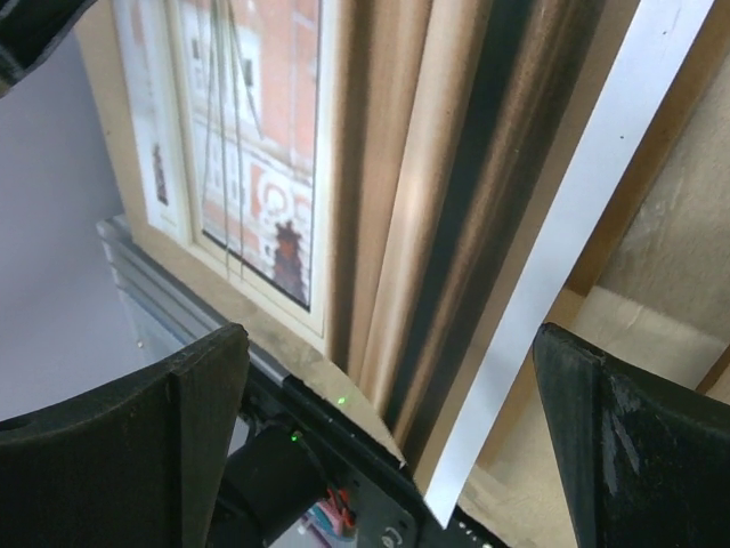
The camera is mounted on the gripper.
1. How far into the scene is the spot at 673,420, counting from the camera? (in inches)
2.9 in
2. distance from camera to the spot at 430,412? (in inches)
9.1 in
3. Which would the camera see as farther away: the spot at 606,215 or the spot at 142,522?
the spot at 606,215
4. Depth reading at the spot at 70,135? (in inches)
16.8 in
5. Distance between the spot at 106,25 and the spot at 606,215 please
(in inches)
12.2 in
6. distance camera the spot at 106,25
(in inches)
12.1 in
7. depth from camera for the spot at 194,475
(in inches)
4.4 in
